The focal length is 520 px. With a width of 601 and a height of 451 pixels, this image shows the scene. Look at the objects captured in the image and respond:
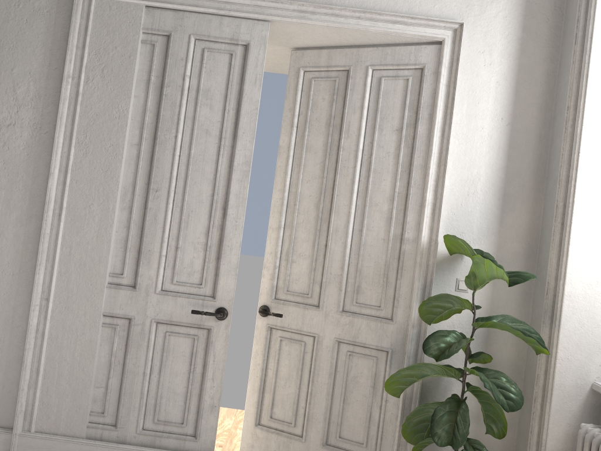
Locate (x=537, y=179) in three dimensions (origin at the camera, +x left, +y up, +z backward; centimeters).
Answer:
(-144, 31, -316)

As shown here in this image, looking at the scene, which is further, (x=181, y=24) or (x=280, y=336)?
(x=280, y=336)

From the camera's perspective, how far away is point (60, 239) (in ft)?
10.4

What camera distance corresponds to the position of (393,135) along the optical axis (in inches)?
130

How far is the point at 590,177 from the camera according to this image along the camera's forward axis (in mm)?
2793

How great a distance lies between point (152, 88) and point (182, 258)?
3.54ft

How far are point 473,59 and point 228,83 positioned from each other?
4.98ft

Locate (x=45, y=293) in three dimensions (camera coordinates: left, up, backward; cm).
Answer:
(155, -39, -317)

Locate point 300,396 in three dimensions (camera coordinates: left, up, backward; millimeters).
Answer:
(-2, -1095, -3421)

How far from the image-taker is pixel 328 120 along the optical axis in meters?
3.49

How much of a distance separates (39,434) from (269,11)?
2929 mm

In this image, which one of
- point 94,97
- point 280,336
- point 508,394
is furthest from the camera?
point 280,336

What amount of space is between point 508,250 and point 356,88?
4.60 feet

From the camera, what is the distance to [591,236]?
110 inches

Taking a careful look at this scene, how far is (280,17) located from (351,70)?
576 mm

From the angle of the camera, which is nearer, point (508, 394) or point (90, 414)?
point (508, 394)

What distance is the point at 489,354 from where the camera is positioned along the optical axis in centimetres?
313

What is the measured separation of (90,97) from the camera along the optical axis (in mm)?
3213

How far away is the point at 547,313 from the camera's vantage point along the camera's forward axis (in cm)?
287

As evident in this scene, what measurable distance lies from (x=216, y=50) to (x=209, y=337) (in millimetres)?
1782

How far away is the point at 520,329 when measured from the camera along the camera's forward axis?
2.60 metres

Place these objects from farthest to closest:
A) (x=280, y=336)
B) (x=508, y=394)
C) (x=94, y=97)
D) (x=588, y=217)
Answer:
(x=280, y=336) → (x=94, y=97) → (x=588, y=217) → (x=508, y=394)
